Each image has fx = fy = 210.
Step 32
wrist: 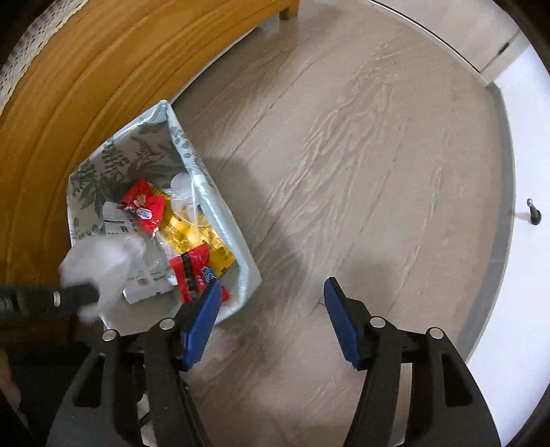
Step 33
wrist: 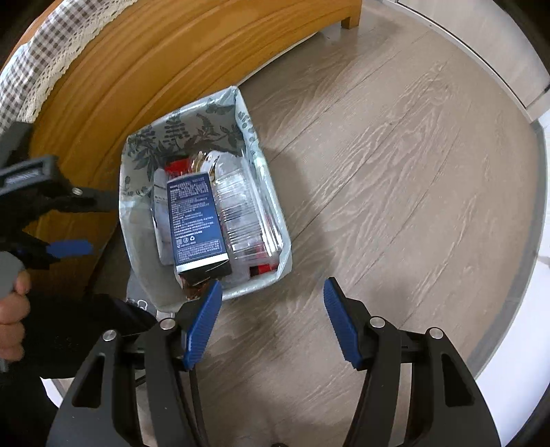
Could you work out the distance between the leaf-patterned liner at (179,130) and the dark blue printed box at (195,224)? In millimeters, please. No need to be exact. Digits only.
162
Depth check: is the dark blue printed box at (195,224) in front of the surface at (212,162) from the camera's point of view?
yep
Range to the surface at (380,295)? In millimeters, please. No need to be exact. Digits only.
362
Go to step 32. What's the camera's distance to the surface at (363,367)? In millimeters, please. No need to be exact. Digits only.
60
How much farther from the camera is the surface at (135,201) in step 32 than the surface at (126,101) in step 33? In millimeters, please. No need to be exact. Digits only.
81
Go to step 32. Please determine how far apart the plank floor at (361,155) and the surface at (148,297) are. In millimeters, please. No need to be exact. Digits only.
451
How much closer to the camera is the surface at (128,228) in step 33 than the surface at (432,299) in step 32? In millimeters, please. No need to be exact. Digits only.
94
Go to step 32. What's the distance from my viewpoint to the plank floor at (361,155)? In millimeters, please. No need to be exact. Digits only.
375
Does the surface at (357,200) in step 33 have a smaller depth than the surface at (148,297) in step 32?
nope
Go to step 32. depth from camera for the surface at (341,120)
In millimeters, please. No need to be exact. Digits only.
383
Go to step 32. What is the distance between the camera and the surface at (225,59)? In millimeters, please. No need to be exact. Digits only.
407
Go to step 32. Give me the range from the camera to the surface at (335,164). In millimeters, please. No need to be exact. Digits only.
375
